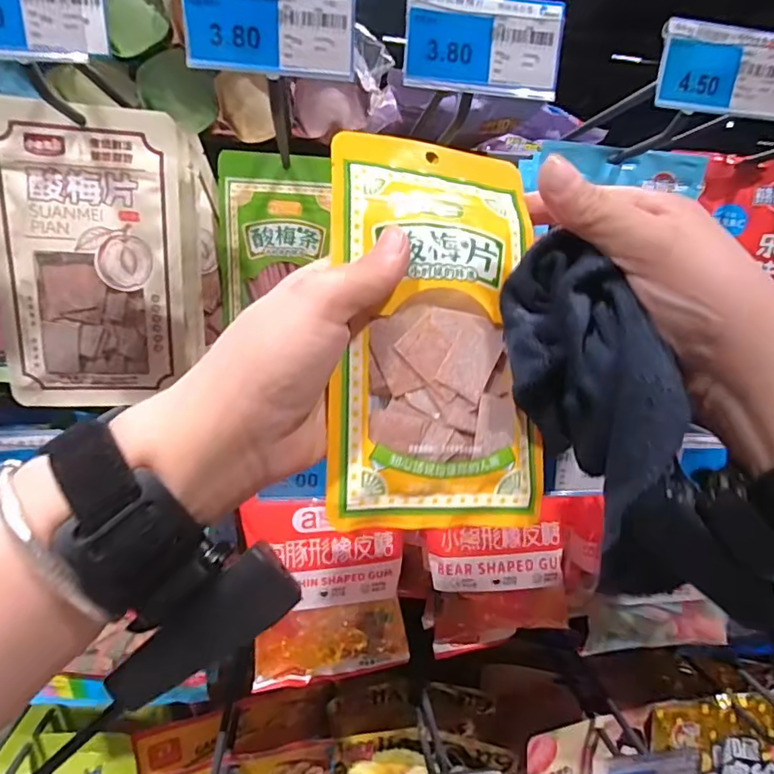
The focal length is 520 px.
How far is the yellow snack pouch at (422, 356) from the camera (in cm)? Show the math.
Opposite edges: (434, 144), (434, 528)
True size ≈ 18.0 cm
Apparent size = 528 - 144 = 384 px
Depth = focal length · true size / apparent size = 520 · 18.0 / 384 = 24.4 cm
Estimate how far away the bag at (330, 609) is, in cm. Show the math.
Opposite edges: (305, 500), (305, 684)
True size ≈ 13.9 cm
Apparent size = 684 - 500 = 184 px
Depth = focal length · true size / apparent size = 520 · 13.9 / 184 = 39.3 cm
